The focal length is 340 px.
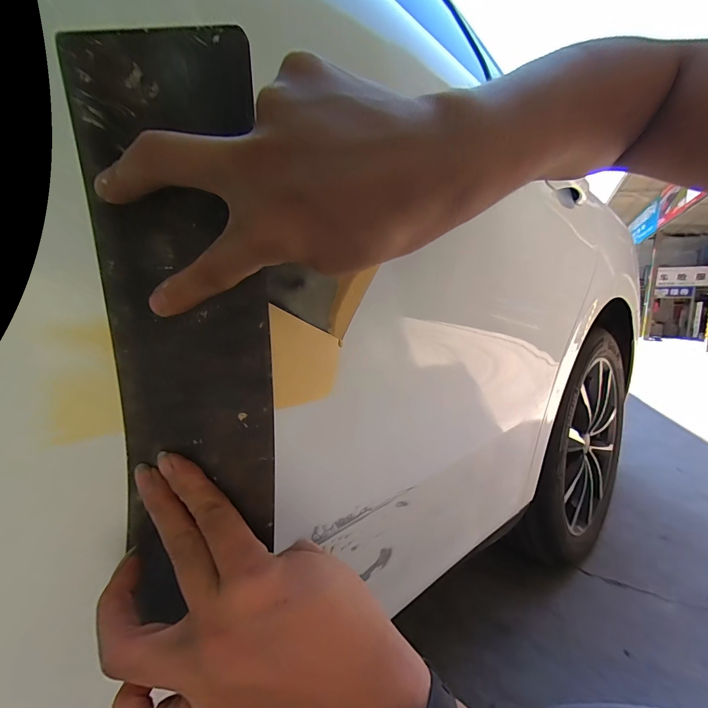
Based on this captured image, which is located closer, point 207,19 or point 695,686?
point 207,19

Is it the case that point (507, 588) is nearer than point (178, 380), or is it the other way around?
point (178, 380)

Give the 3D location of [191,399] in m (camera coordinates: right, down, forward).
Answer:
(-0.094, 0.026, 0.196)

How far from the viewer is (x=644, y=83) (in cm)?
22.4

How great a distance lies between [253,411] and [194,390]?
1.41 inches

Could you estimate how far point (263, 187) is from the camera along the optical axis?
131 mm

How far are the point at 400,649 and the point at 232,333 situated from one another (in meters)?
0.190

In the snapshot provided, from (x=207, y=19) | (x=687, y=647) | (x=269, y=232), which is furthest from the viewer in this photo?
(x=687, y=647)

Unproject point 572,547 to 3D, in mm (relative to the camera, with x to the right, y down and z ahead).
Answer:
(544, 482, 846)

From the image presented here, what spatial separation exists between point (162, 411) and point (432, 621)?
2.700 feet

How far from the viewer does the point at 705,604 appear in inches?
31.93

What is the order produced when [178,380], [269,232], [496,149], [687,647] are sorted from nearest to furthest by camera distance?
[269,232] → [496,149] → [178,380] → [687,647]

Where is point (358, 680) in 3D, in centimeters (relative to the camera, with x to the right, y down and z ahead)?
(0.2, 15.9, 16.5)

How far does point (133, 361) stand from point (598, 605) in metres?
1.103

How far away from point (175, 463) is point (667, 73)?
0.394m

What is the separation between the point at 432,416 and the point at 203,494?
0.282 meters

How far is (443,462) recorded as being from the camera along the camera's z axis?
1.352ft

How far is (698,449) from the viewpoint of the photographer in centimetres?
173.3

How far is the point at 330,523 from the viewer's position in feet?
0.993

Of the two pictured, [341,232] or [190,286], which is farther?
[190,286]

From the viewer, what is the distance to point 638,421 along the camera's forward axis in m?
2.146

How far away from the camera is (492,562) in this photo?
91.6cm

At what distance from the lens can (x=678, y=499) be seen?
131.2 centimetres
